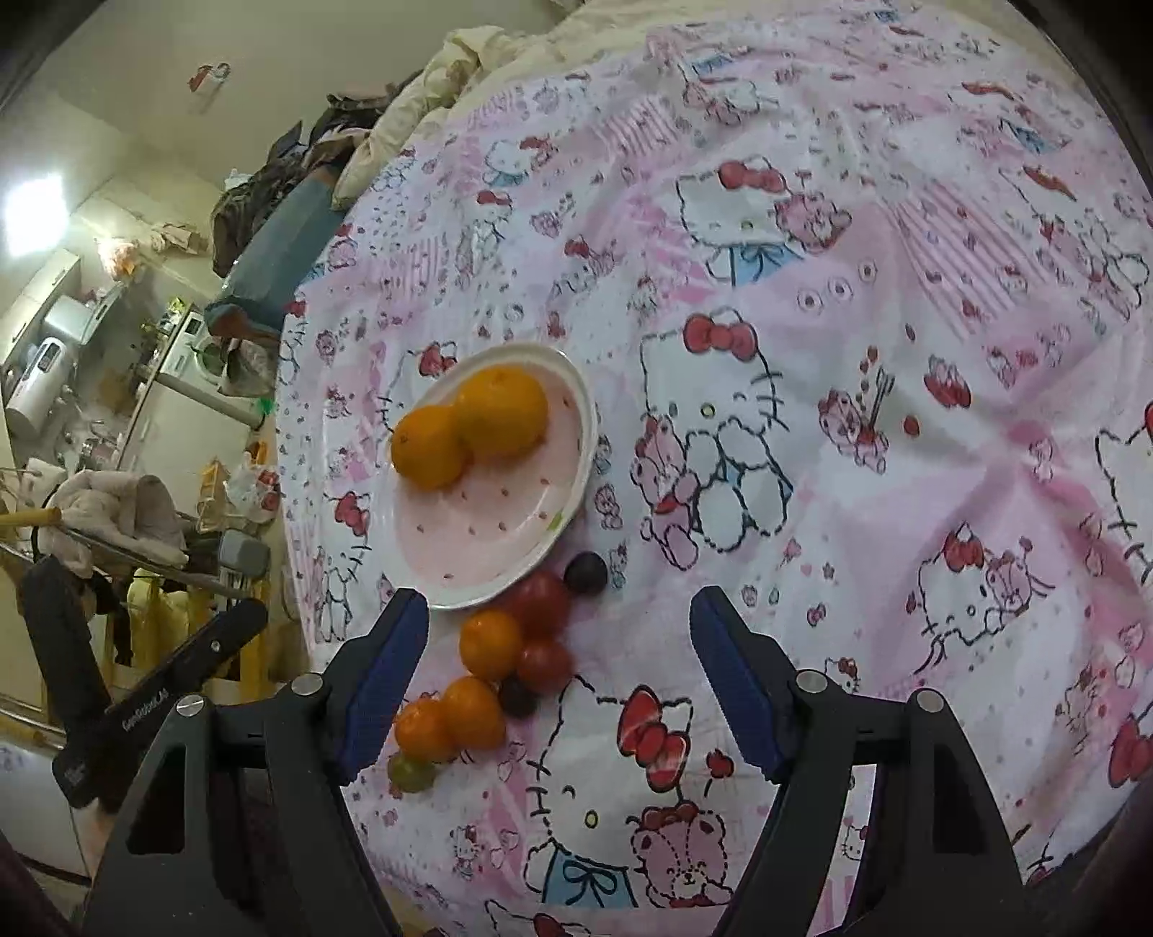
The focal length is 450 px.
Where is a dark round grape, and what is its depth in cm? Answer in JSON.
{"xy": [586, 577], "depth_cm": 23.0}
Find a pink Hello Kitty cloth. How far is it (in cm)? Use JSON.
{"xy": [838, 264], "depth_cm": 20.1}
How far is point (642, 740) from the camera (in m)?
0.18
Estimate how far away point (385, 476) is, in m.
0.35
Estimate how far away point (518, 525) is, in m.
0.29
